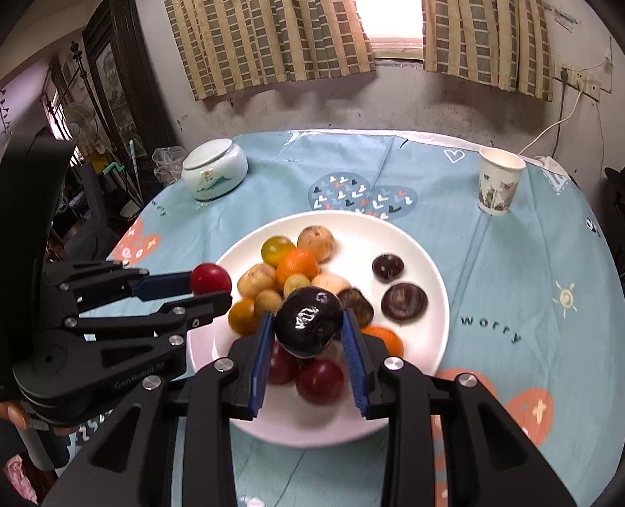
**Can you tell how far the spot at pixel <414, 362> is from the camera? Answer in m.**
0.18

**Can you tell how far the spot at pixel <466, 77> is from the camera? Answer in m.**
0.52

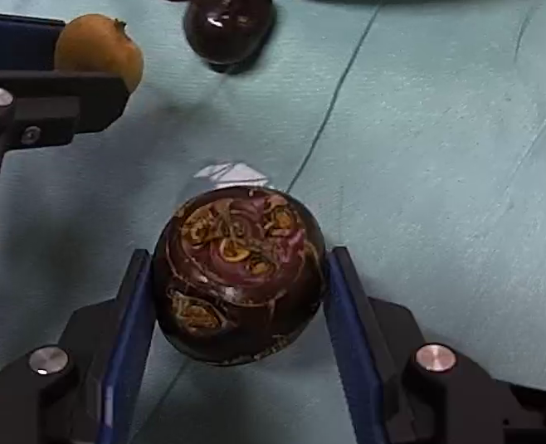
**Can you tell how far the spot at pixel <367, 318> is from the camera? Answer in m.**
0.09

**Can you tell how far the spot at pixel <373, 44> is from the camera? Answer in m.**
0.18

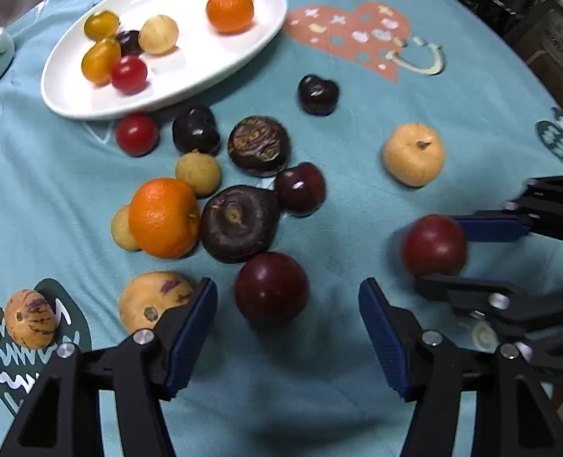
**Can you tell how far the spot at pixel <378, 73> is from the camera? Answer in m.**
0.21

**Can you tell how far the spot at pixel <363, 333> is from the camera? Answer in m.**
0.15

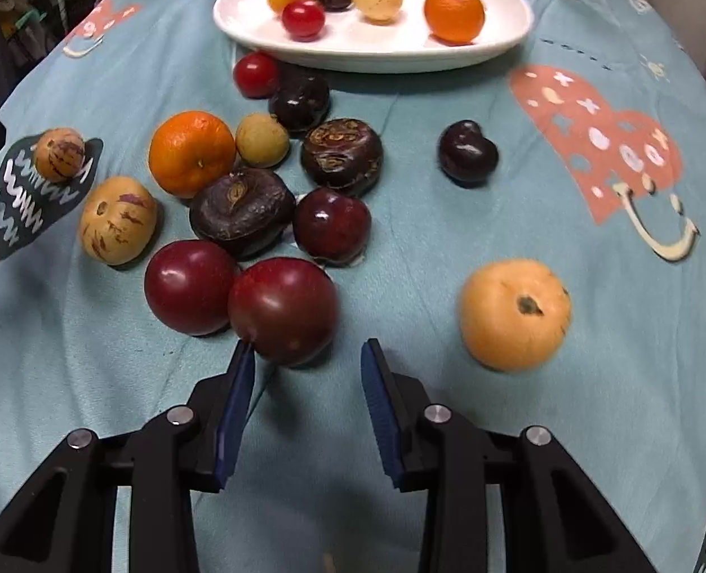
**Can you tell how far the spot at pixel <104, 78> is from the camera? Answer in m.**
0.22

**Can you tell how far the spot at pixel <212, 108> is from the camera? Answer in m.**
0.19

